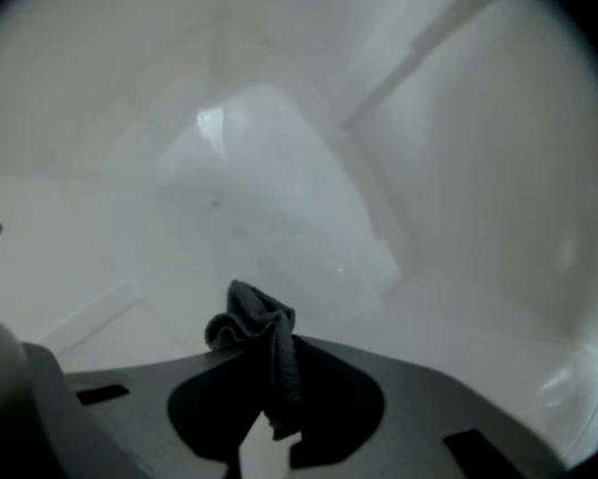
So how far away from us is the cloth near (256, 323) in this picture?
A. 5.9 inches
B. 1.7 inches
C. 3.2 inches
C. 3.2 inches
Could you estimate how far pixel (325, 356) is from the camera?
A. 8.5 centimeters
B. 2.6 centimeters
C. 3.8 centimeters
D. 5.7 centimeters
D. 5.7 centimeters
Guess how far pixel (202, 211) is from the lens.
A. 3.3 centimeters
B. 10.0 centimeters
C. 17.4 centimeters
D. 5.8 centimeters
B. 10.0 centimeters
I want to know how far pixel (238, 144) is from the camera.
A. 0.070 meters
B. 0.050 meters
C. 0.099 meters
C. 0.099 meters
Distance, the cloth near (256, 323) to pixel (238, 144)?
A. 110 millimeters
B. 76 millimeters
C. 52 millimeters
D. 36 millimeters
A. 110 millimeters
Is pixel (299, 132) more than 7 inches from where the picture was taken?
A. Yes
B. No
B. No
